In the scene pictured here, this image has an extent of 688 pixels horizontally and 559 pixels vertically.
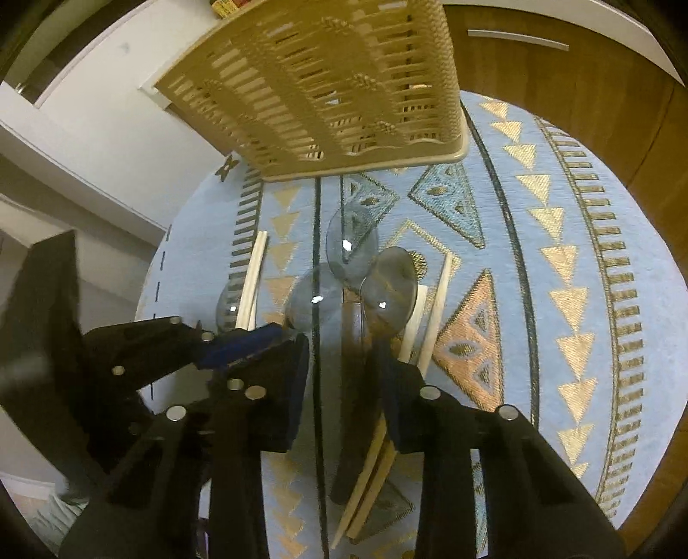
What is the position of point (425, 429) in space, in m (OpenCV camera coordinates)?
(0.025, 0.045, 0.069)

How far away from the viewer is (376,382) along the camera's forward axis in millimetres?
147

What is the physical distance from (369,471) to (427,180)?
0.193 m

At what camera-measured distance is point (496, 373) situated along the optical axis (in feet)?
0.395

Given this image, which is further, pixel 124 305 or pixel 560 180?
pixel 124 305

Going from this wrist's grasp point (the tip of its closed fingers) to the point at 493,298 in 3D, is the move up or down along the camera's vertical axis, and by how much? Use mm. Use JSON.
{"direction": "up", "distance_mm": 26}

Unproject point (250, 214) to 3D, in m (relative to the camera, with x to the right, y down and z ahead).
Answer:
(-0.087, -0.062, 0.232)

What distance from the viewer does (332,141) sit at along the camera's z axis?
0.547 feet

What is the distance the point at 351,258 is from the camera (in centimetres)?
17.5

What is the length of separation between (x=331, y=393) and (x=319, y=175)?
165 millimetres

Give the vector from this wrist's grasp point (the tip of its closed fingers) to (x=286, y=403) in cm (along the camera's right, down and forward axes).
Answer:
(-1.9, 0.3, -5.1)

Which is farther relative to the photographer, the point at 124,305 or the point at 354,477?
the point at 124,305

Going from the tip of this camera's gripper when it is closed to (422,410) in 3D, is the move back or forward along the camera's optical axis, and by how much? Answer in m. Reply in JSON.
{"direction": "back", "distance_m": 0.054}

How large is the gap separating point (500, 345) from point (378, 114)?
151mm

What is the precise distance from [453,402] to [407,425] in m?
0.017

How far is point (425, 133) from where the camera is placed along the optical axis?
0.146m

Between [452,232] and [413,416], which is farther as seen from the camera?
[452,232]

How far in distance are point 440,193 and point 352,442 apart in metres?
0.170

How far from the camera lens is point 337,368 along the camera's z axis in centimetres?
15.9

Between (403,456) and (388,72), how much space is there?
8.32 inches

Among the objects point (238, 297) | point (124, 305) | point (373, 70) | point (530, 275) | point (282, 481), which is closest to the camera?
point (373, 70)

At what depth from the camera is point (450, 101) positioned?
117 mm

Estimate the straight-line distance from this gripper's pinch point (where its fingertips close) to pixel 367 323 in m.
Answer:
0.034

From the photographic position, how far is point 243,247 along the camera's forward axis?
8.78 inches

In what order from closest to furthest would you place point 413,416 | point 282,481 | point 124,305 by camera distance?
1. point 413,416
2. point 282,481
3. point 124,305

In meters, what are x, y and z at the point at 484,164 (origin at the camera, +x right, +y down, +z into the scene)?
(0.099, -0.081, 0.153)

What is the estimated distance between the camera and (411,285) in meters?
0.154
